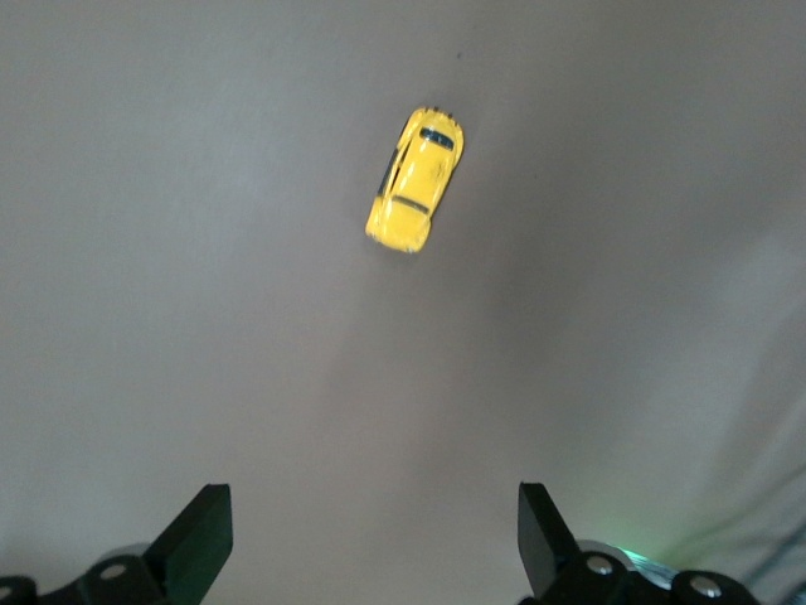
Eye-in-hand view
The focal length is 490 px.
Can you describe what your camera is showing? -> A small yellow toy car sits on a plain grey surface, with two black gripper fingers reaching in from the bottom corners and a greenish glow near the right one.
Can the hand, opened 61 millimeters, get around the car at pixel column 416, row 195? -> Yes
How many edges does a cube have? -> A cube has twelve edges.
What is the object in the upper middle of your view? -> A yellow toy car
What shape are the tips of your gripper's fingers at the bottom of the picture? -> They are angular and wedge-like, with slanted edges.
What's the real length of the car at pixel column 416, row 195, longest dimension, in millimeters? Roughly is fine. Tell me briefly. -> Roughly 102 millimeters at its longest.
